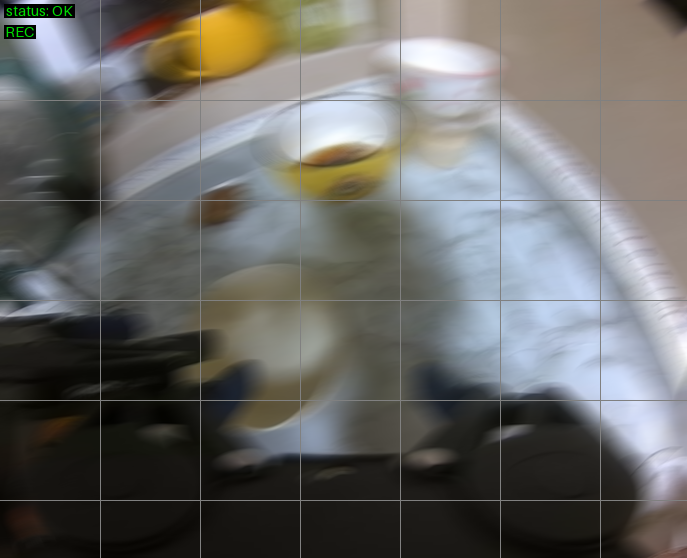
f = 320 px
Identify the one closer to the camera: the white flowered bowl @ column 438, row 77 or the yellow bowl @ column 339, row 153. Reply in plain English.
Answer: Should be the white flowered bowl.
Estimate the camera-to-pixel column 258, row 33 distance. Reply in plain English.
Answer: Close to 24.0 cm.
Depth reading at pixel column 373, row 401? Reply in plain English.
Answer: About 22.1 cm from the camera.
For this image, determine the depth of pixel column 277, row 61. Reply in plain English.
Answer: Around 27.7 cm.
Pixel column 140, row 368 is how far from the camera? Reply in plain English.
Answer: Somewhere near 10.6 cm.
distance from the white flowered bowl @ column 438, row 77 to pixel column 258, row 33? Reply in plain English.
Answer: Just about 18.7 cm.
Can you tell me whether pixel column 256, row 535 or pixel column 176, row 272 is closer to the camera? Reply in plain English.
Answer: pixel column 256, row 535
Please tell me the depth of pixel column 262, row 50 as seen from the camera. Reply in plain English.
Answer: 25.8 cm.
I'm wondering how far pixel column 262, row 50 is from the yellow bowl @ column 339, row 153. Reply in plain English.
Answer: About 14.8 cm apart.
